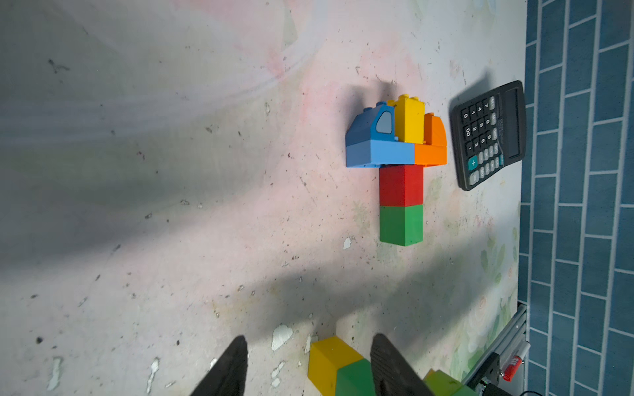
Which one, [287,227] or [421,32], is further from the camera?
[421,32]

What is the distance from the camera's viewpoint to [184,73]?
0.456ft

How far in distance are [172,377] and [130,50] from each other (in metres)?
0.19

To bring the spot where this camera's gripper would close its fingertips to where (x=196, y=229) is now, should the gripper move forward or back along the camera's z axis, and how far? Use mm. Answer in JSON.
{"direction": "forward", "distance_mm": 53}

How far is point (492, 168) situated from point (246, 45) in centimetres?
38.5

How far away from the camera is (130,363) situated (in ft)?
0.44

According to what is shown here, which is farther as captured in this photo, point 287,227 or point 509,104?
point 509,104

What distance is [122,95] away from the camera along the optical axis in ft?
0.41

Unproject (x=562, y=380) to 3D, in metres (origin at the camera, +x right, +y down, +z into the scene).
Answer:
(0.627, 0.386, 0.544)

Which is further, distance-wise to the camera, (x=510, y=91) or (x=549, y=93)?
(x=549, y=93)

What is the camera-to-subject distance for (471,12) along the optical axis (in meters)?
0.33

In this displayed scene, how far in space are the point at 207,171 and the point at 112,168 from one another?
0.05m

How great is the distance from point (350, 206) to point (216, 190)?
12.5 centimetres

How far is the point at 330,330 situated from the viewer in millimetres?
218

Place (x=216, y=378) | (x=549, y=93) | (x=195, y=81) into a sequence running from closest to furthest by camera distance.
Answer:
(x=216, y=378) → (x=195, y=81) → (x=549, y=93)

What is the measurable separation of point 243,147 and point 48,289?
128mm

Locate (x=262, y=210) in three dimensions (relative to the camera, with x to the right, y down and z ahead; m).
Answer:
(-0.037, -0.001, 0.172)

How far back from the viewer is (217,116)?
5.94 inches

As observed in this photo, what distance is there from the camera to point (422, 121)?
8.82 inches

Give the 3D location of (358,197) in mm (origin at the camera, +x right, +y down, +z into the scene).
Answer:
(51, -14, 228)

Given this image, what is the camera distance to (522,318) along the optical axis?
0.57 meters

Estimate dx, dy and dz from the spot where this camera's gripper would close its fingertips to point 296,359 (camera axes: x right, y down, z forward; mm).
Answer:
(-12, 72, 103)

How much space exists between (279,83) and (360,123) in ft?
0.26

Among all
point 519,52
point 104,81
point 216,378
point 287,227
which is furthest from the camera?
point 519,52

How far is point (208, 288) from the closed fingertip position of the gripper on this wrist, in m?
0.09

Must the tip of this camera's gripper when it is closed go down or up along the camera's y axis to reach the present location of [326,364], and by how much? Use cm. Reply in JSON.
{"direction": "down", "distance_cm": 6.6}

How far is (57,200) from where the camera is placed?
11.3 cm
